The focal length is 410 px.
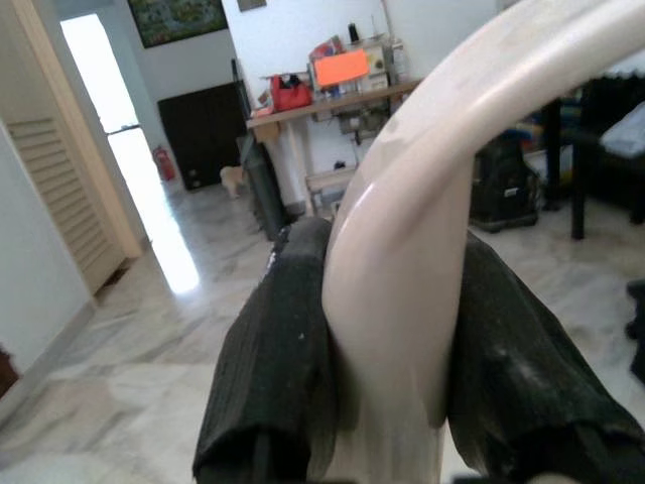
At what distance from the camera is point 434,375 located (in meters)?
0.064

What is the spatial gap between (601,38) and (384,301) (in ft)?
0.155

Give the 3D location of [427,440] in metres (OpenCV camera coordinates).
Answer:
(0.018, 0.036, 0.071)

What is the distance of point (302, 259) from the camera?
0.225 ft

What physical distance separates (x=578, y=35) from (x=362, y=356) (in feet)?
0.179

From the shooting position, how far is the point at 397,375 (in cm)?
6.2

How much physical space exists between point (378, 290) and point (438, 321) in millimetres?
11

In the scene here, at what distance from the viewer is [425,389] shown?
0.064 meters

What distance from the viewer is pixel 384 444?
0.069m

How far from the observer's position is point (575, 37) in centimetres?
5.7

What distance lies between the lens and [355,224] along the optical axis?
5.6 cm

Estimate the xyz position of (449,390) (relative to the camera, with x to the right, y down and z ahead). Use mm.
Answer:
(21, 26, 68)

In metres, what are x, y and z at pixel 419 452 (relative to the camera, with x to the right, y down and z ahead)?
(0.017, 0.038, 0.072)

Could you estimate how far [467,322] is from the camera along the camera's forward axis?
0.063 meters

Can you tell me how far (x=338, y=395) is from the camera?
63 mm
